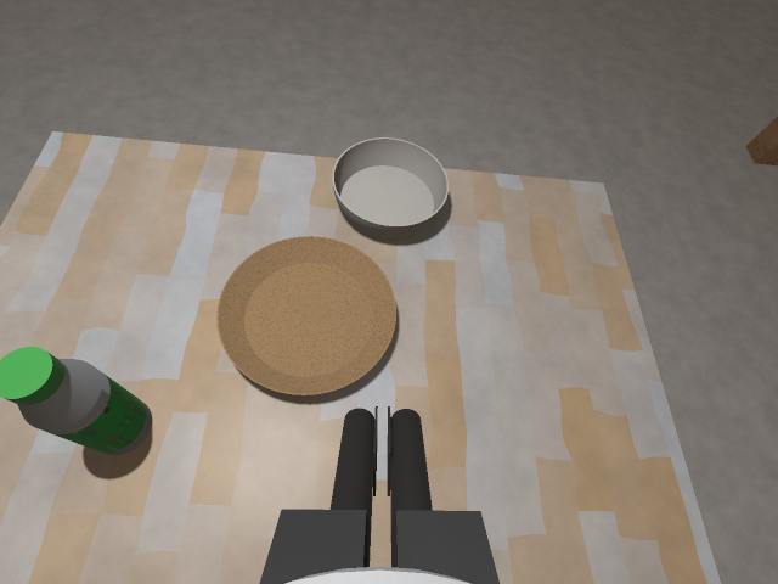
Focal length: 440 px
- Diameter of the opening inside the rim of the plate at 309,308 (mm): 159 mm
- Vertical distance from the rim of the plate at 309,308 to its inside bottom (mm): 16 mm
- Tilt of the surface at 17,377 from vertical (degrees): 90 deg
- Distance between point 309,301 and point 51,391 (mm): 218 mm
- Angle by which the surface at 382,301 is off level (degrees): 39 deg
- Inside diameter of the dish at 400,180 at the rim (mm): 121 mm
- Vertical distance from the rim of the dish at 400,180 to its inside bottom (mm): 34 mm
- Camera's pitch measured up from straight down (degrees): 30 deg
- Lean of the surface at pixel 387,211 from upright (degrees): 90 deg
